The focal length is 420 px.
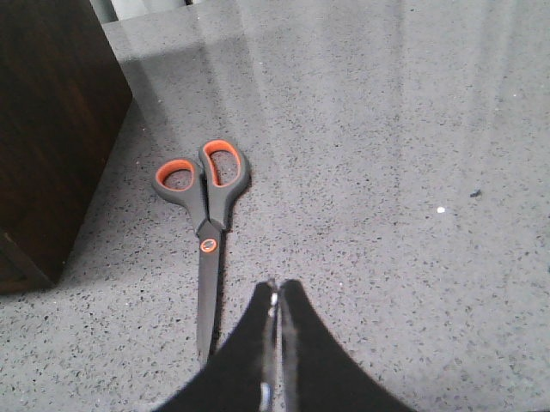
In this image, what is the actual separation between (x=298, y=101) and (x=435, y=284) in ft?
0.761

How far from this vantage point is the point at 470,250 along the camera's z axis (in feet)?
0.831

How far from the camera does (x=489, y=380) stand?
199mm

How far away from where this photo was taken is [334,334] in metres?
0.230

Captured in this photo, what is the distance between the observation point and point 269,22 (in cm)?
56.4

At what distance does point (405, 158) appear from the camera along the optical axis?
32.3cm

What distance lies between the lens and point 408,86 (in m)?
0.394

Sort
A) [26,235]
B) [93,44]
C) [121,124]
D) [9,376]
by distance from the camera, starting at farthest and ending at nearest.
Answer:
[121,124]
[93,44]
[26,235]
[9,376]

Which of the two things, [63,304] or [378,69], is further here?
[378,69]

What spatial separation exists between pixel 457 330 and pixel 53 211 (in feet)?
0.884

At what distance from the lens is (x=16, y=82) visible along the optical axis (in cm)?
27.6

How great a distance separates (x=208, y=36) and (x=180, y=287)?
15.88 inches

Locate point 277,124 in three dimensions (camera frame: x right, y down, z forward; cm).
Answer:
(-0.1, -6.8, 38.8)

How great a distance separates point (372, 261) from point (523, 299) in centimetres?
8.1

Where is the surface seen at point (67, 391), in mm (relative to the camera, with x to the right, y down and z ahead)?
(-116, 107, 233)

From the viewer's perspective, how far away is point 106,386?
0.231 m

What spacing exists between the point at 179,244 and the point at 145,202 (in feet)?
0.198

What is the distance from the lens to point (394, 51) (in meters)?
0.445

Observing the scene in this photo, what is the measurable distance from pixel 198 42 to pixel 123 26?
0.571 feet

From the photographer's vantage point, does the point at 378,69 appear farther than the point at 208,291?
Yes

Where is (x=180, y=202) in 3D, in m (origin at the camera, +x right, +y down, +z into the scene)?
(-0.075, 0.004, 0.322)

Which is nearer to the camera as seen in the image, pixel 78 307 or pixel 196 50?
pixel 78 307

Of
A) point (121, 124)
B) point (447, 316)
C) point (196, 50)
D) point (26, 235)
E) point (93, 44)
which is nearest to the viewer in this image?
point (447, 316)
